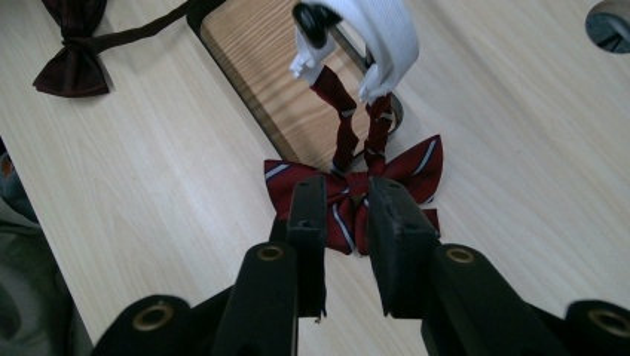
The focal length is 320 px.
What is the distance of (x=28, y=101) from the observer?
323mm

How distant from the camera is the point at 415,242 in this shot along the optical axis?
72 millimetres

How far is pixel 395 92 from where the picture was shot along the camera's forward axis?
0.278m

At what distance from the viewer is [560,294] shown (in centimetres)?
24.0

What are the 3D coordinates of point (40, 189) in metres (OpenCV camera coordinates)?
(-0.262, 0.011, 0.306)

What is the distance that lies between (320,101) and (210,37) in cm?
12.3

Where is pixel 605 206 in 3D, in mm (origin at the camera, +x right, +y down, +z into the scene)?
(222, 22, 245)

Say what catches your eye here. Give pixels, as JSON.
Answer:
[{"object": "striped tie", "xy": [416, 166]}]

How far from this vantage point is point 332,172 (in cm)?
23.1

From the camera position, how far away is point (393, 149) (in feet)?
0.890

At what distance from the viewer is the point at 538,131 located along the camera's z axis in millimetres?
258

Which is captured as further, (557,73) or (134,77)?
(134,77)

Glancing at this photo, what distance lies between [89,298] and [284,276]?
0.306 metres

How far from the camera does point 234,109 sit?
0.964ft

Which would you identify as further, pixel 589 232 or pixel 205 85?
pixel 205 85

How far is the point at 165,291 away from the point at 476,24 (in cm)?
35.4

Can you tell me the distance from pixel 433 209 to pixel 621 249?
0.455 ft

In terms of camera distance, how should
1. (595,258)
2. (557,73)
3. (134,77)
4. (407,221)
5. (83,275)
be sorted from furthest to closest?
(134,77)
(83,275)
(557,73)
(595,258)
(407,221)
